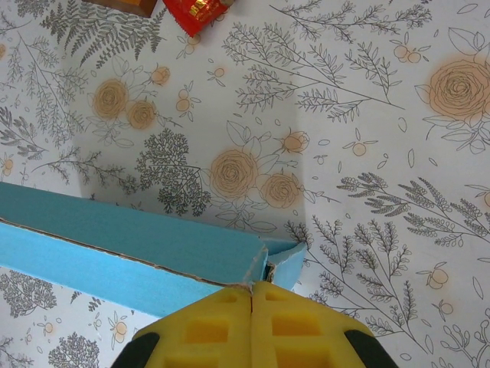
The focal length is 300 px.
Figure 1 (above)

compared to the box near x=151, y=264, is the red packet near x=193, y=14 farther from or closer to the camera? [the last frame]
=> farther
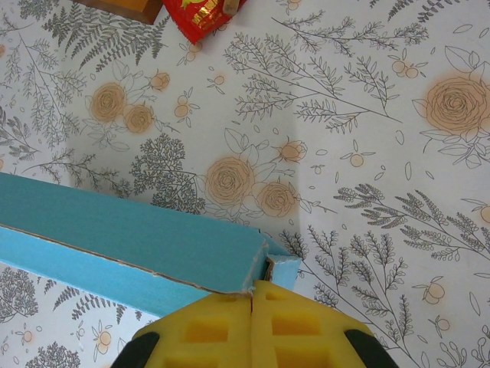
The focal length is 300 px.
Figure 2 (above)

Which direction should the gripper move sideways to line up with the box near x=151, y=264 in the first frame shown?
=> left
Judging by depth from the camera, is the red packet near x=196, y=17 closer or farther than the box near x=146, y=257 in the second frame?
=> farther
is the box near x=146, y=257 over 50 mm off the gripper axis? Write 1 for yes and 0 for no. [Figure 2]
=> 0
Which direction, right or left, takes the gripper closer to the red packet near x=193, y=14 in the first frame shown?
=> left
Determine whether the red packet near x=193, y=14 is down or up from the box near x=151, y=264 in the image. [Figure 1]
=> up
